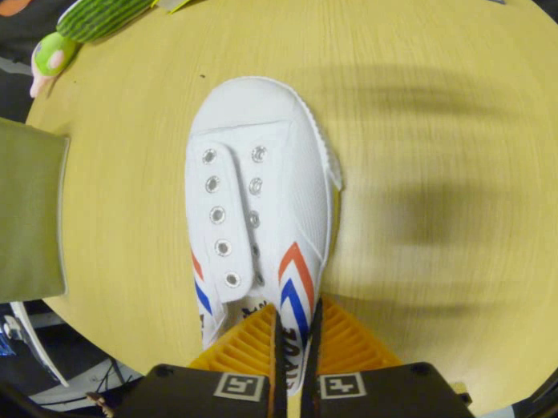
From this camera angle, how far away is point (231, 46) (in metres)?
0.208

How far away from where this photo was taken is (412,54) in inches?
5.98

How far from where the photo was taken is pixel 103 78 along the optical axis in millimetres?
288

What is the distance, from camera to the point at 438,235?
144mm

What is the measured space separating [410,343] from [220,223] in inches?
6.23

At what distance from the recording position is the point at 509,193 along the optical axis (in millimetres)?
128

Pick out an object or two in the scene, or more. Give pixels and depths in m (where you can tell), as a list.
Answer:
- green plush toy [112, 2]
- olive-green storage box [14, 210]
- white canvas shoe [256, 190]: 0.131 m
- wooden table [457, 150]: 0.142 m

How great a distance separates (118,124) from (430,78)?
0.325 meters

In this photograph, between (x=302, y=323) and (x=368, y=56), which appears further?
(x=368, y=56)

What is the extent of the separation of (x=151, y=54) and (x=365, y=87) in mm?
283

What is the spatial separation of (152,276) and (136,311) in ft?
0.193

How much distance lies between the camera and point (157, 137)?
0.221 meters

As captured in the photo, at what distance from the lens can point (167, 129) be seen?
0.218 meters

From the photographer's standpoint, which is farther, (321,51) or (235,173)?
(321,51)

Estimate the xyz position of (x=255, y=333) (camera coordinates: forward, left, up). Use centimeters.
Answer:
(11.3, 1.3, -7.0)

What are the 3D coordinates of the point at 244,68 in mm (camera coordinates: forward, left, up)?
(199, 33, 145)

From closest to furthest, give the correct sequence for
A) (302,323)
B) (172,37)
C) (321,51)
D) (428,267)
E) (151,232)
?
(302,323) → (428,267) → (321,51) → (151,232) → (172,37)

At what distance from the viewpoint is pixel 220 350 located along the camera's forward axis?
96mm
